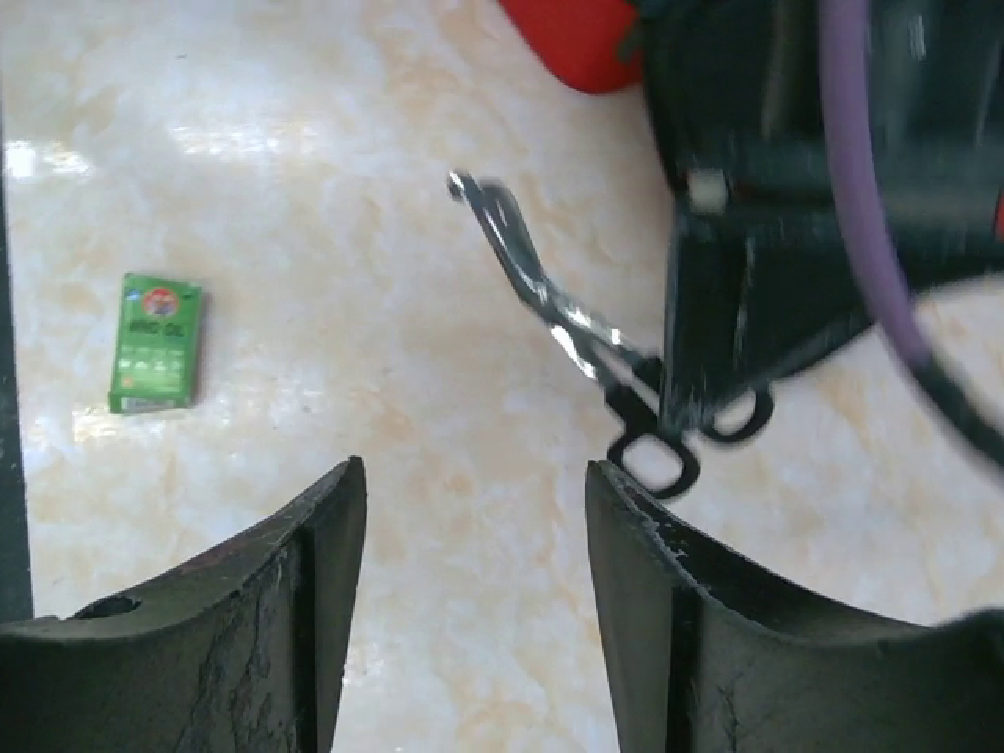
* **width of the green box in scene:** 3.6 centimetres
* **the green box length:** 6.4 centimetres
